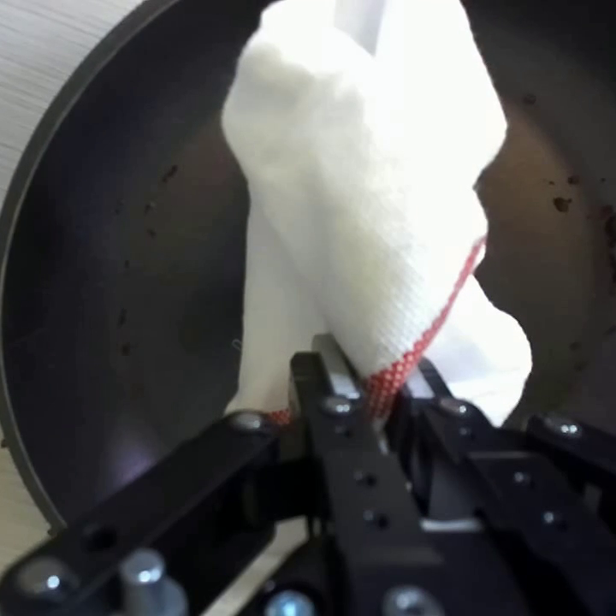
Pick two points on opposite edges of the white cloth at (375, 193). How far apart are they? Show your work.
Actual span ~ 8.3 cm
Endpoints: (373, 54), (380, 415)
Apparent span = sqrt((380 - 373)**2 + (415 - 54)**2) = 361 px
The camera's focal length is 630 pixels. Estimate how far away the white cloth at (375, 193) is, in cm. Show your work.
Distance = focal length * actual span / apparent span = 630 * 8.3 / 361 = 14.5 cm
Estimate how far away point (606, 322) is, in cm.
28.8
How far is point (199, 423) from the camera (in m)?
0.301
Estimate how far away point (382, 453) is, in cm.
10.6
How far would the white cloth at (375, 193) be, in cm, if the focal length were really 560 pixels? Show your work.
Distance = focal length * actual span / apparent span = 560 * 8.3 / 361 = 12.9 cm
